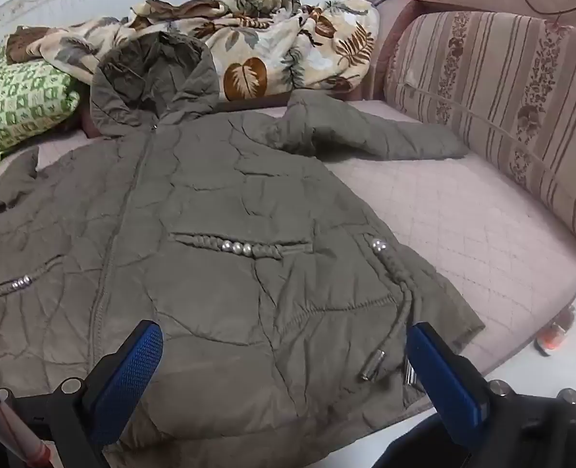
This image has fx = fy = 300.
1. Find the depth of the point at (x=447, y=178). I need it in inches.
17.1 in
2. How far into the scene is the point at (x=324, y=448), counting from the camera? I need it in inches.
6.0 in
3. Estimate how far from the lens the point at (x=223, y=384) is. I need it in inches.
6.6 in
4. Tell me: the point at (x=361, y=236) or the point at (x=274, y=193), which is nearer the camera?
the point at (x=361, y=236)
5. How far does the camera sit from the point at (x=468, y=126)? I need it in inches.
20.5 in
